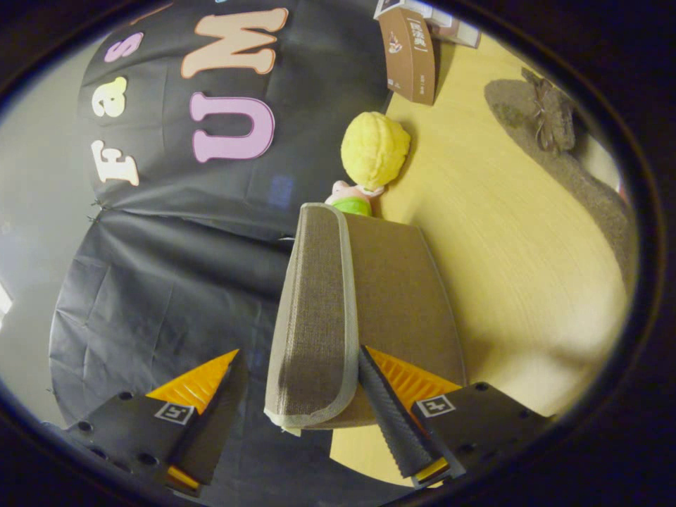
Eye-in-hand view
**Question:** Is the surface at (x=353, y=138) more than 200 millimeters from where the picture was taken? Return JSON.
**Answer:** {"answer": true}

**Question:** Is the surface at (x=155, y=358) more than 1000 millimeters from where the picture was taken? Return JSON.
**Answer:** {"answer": false}

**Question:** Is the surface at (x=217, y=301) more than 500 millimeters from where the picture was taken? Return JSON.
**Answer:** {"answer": true}

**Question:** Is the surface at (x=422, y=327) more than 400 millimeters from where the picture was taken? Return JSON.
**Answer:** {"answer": false}

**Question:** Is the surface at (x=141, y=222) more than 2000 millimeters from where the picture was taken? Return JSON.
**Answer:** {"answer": false}

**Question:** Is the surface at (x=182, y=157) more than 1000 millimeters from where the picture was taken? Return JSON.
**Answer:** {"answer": false}

